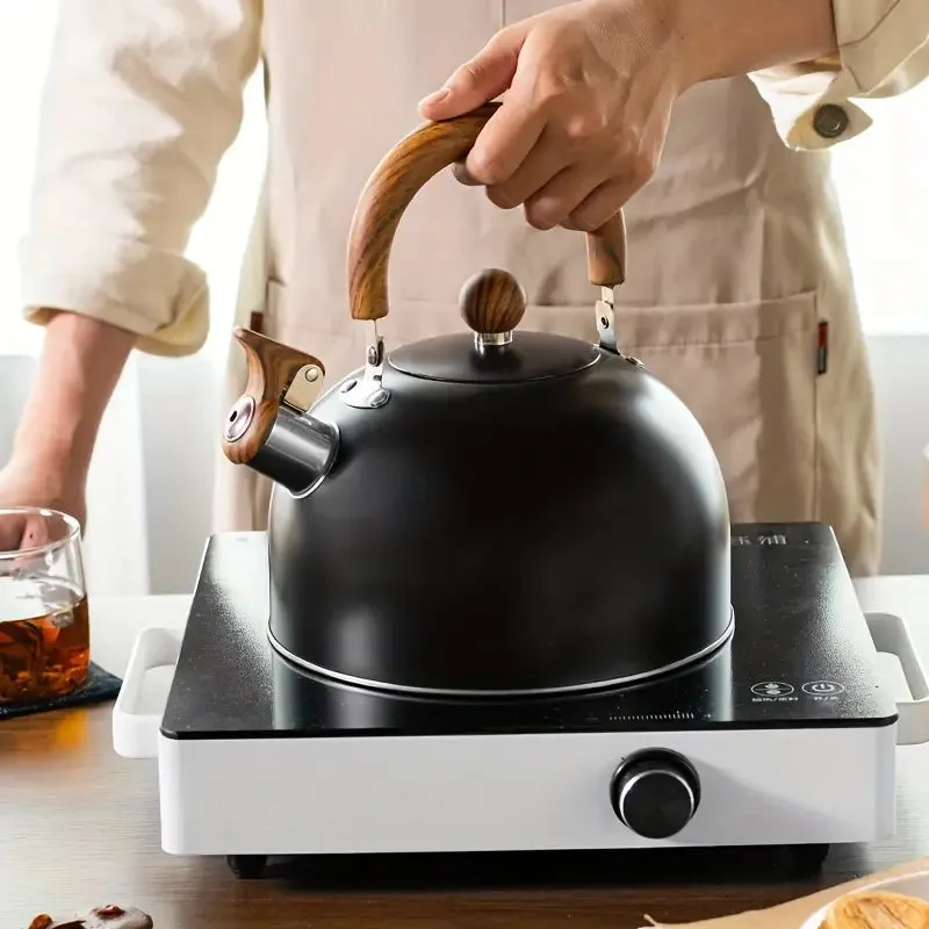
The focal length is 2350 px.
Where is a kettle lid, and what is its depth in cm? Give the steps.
Position in the image: (494, 340)
Opposite edges: (389, 354), (591, 343)
Size in pixels = √((591 − 389)² + (354 − 343)²) = 202 px
Real size ≈ 9.1 cm
Depth = focal length × real size / size in pixels = 2350 × 9.1 / 202 = 105.9 cm
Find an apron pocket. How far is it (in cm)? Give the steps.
Position in the image: (742, 393)
Opposite edges: (693, 307), (812, 518)
Size in pixels = √((812 − 693)² + (518 − 307)²) = 242 px
Real size ≈ 15.3 cm
Depth = focal length × real size / size in pixels = 2350 × 15.3 / 242 = 148.6 cm
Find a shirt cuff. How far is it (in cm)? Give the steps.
Position in the image: (117, 288)
Opposite edges: (20, 258), (208, 316)
Size in pixels = √((208 − 20)² + (316 − 258)²) = 197 px
Real size ≈ 12.0 cm
Depth = focal length × real size / size in pixels = 2350 × 12.0 / 197 = 143.1 cm
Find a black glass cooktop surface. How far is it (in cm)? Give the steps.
Position in the image: (725, 691)
Opposite edges: (179, 674), (870, 650)
Size in pixels = √((870 − 179)² + (674 − 650)²) = 691 px
Real size ≈ 30.0 cm
Depth = focal length × real size / size in pixels = 2350 × 30.0 / 691 = 102.0 cm
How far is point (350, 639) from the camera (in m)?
1.015
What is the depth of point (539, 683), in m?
0.996
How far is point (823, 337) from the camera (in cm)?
151.6
